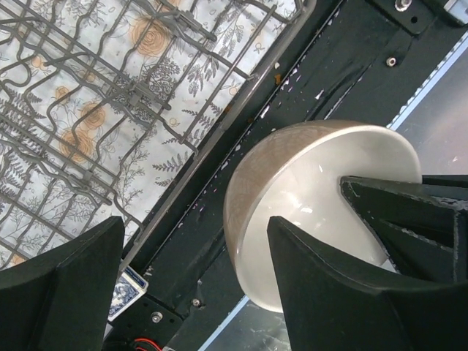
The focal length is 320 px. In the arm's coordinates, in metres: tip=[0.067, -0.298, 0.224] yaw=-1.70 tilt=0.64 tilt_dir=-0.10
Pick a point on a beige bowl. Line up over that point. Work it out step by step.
Beige bowl: pixel (298, 195)
Where the gripper would land: (204, 151)
Offset right in the image: about 0.067 m
Offset up in the image: about -0.007 m
Image right, in the arm's axes = (cos(yaw), sin(yaw)) = (cos(-1.70), sin(-1.70)) = (-0.129, -0.992)
Image up, in the arm's axes = (-sin(yaw), cos(yaw)) = (0.992, -0.129)
Move = offset right * image right + offset up * image up = 0.067 * (-0.129, -0.992) + (-0.007) * (0.992, -0.129) = (-0.016, -0.066) m
Goal = tip + move = (0.067, -0.298) + (-0.016, -0.066) = (0.051, -0.364) m
Length of the move = sqrt((-0.016)^2 + (-0.066)^2) = 0.068 m
Lined up already (within 0.02 m)? 0.068 >= 0.02, so no
